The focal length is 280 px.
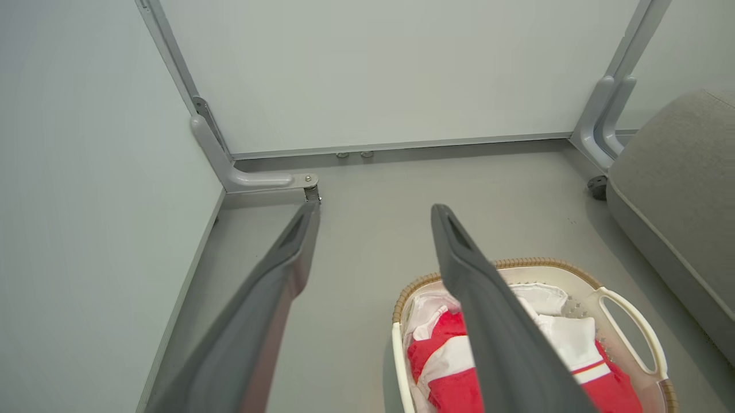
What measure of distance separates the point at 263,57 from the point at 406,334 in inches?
22.66

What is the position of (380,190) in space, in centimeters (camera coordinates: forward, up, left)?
(73.2, 1.7, -3.4)

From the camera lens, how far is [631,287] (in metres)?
0.524

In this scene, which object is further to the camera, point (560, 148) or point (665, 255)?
point (560, 148)

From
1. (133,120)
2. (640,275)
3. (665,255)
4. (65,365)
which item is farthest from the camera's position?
(640,275)

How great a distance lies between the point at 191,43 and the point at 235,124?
184 mm

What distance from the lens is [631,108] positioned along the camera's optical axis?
2.406 feet

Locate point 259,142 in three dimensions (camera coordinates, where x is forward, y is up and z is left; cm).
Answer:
(70.6, 13.7, 27.3)

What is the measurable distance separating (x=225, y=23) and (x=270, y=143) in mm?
274

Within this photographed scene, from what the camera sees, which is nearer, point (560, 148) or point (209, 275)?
point (209, 275)

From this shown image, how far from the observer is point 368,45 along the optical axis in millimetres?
570

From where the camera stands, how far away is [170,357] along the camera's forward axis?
1.519 feet

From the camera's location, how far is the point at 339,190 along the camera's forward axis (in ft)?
2.416

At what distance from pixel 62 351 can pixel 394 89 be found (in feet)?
2.181

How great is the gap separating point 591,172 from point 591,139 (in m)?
0.091

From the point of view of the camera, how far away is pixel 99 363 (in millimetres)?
295

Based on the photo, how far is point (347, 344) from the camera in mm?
474

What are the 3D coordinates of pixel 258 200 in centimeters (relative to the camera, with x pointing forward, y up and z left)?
(71.6, -0.9, 28.1)

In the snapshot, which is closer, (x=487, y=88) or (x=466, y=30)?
(x=466, y=30)

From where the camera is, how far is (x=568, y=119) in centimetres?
73.8

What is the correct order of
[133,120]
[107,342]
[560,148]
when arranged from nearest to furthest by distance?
[107,342]
[133,120]
[560,148]

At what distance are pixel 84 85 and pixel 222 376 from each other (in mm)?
415

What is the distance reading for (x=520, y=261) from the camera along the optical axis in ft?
1.308
